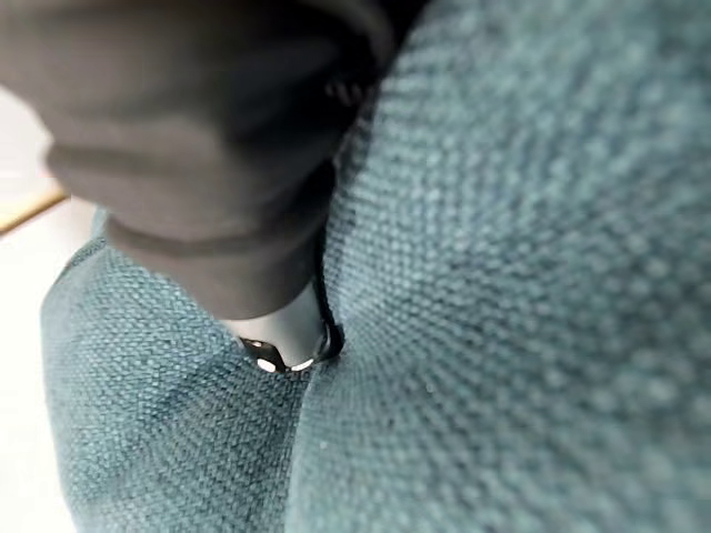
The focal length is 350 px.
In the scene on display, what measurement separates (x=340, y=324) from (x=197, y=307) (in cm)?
3.9

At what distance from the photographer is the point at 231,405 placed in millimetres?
88

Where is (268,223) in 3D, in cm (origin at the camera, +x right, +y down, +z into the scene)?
(-1.4, -1.2, 6.9)

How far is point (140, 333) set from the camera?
0.311 feet

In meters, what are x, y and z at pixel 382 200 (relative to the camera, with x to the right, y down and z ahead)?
(0.008, -0.016, 0.066)

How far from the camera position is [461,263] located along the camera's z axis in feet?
0.20

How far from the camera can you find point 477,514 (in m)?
0.06

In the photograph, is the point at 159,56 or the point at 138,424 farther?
the point at 138,424

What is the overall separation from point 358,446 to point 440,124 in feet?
0.21

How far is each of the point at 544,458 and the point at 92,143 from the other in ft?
0.33

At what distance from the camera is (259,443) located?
8.7cm

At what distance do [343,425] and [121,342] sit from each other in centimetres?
6.4

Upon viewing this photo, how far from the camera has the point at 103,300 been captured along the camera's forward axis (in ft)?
0.32

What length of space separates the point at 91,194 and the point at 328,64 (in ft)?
0.21

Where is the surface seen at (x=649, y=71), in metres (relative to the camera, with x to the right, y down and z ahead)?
(0.039, -0.027, 0.044)

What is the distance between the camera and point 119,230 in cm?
9.4

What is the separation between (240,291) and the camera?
0.08 m

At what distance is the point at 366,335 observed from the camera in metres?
0.08

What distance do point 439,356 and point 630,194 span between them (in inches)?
1.47

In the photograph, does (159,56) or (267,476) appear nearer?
(159,56)

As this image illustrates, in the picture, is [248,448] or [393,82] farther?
[248,448]
